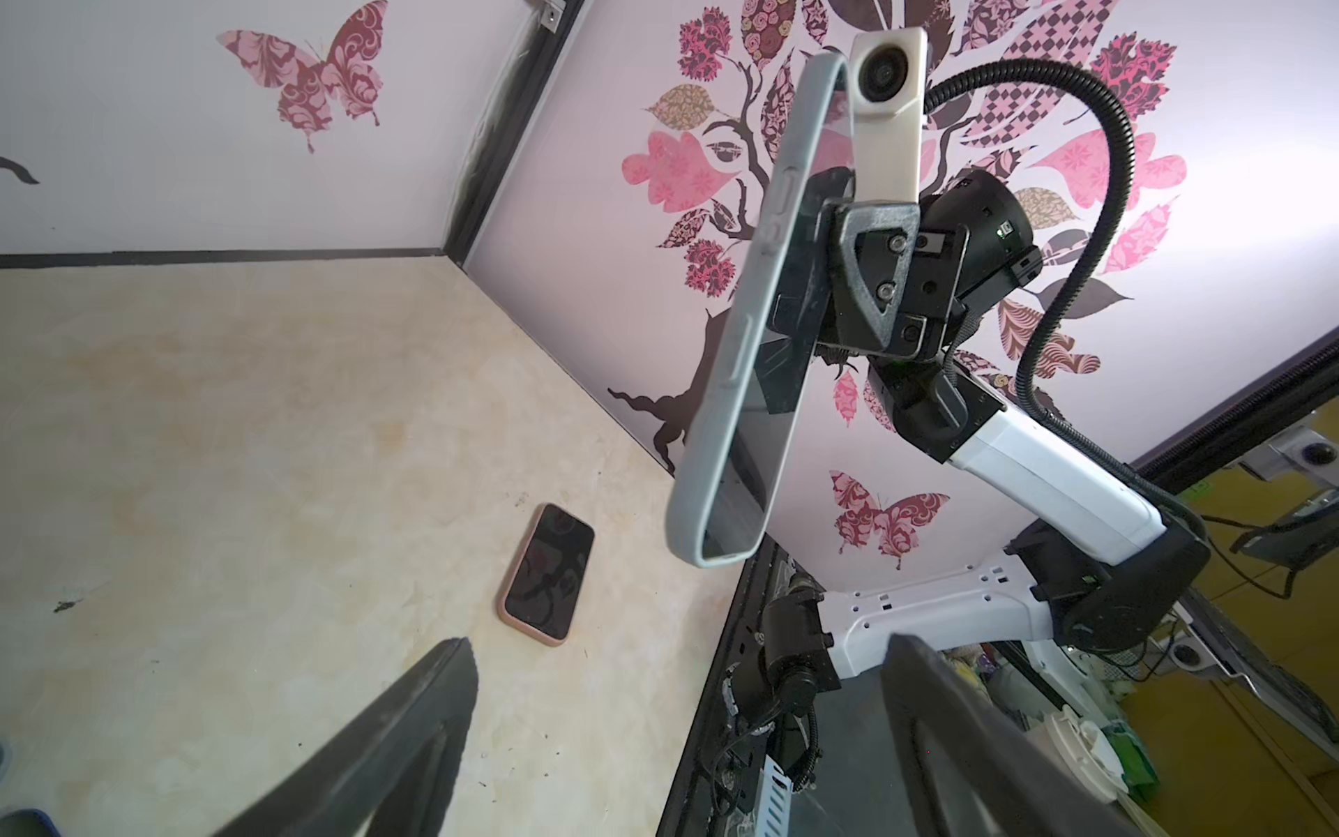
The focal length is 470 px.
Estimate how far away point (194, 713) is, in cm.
28.7
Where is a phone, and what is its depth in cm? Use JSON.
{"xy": [541, 588], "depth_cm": 47.7}
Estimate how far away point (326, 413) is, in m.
0.476
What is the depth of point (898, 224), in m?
0.211
